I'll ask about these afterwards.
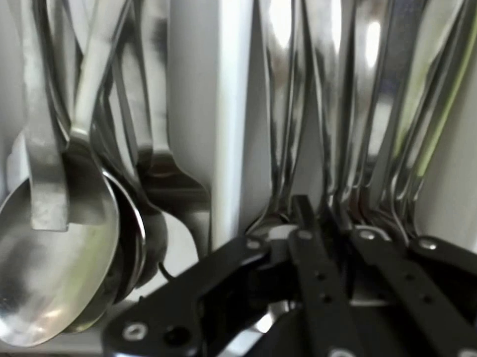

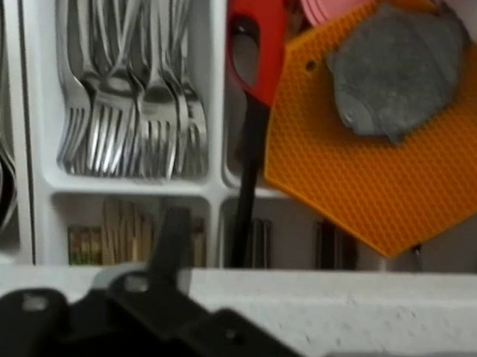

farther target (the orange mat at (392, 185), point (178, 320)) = the orange mat at (392, 185)
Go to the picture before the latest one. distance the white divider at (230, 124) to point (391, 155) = 8.8cm
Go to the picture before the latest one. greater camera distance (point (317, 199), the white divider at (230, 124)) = point (317, 199)
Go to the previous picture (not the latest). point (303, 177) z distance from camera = 18.6cm
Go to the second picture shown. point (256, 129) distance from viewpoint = 37.9cm
